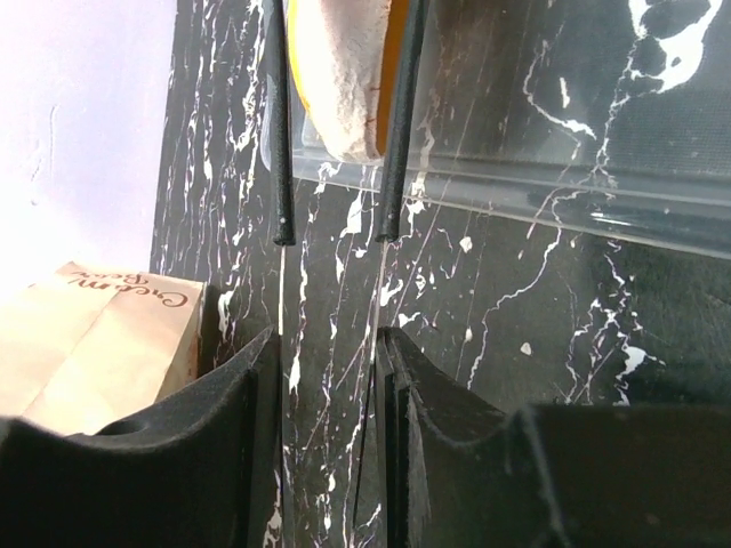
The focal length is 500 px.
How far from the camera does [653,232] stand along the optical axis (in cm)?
14.4

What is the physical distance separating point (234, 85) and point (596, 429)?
43.5cm

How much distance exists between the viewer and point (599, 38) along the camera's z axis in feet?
0.526

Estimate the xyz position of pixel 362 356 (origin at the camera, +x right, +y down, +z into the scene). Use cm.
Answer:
(-0.2, 4.2, 25.1)

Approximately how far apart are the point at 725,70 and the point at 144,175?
0.615m

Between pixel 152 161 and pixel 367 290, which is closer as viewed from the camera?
pixel 367 290

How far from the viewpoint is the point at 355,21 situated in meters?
0.163

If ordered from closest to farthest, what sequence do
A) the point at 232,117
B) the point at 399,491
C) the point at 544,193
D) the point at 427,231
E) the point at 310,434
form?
the point at 399,491
the point at 544,193
the point at 427,231
the point at 310,434
the point at 232,117

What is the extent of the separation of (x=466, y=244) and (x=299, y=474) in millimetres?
180

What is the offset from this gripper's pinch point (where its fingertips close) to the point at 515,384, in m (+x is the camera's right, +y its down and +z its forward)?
(0.065, 0.021, 0.029)

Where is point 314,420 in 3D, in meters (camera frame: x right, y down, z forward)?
(-0.029, 0.085, 0.285)

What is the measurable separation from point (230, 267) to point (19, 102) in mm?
353

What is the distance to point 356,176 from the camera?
10.36 inches

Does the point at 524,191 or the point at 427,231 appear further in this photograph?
the point at 427,231

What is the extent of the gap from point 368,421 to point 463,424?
179 millimetres

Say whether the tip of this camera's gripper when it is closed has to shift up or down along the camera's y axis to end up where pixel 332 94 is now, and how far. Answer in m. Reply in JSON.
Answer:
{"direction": "up", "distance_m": 0.083}

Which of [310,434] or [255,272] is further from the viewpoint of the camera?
[255,272]

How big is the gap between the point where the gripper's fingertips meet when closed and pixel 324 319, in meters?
0.134

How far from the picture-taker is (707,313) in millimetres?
132

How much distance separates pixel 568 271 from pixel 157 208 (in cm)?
53.8

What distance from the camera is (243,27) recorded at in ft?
1.333

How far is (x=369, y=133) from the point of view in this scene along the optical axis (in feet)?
0.591

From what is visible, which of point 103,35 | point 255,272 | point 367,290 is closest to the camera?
point 367,290

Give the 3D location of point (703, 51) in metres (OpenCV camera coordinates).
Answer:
(0.092, -0.061, 0.136)

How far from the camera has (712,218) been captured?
0.132m

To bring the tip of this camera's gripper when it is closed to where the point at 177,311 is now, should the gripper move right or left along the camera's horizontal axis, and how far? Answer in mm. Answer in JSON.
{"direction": "left", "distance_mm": 127}

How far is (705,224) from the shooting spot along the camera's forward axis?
0.133 metres
